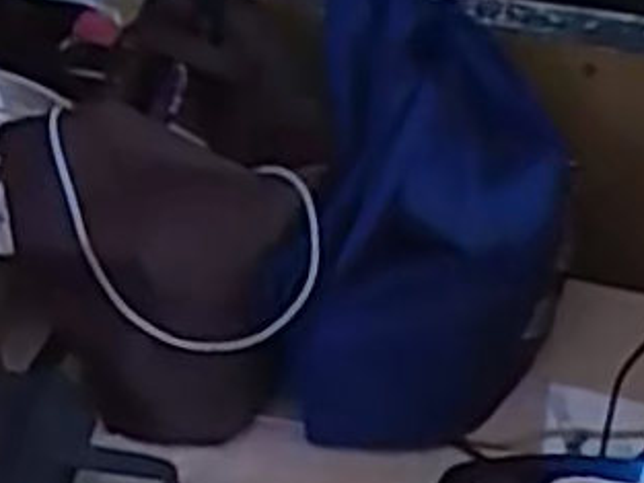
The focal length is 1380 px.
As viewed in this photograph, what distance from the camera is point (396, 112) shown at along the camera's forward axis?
0.843 m

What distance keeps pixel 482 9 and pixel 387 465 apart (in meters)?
0.357

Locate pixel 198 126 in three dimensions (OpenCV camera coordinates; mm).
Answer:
(-82, -77, 932)

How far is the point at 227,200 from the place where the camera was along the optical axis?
849mm

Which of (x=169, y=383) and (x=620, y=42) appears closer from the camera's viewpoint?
(x=169, y=383)

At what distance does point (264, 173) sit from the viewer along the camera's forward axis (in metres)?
0.843

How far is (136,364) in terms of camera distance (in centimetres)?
84.3

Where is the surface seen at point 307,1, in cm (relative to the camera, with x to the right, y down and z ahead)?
(-1.0, -17.8, 102.5)

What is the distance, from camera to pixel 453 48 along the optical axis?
88.1 cm

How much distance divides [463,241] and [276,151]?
0.467 feet

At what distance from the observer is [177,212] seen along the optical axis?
84.8cm

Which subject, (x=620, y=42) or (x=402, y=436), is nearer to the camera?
(x=402, y=436)

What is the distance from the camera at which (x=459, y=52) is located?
87.7 centimetres

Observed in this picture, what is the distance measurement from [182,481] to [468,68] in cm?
31.0

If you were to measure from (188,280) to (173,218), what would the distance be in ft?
0.139

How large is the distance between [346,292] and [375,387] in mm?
67

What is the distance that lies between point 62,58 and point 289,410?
18.71 inches

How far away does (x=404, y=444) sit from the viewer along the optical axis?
86.0cm

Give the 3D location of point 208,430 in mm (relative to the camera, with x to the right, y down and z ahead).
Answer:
(-69, 117, 859)

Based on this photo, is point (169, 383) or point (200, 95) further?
point (200, 95)

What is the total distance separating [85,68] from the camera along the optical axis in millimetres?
1188
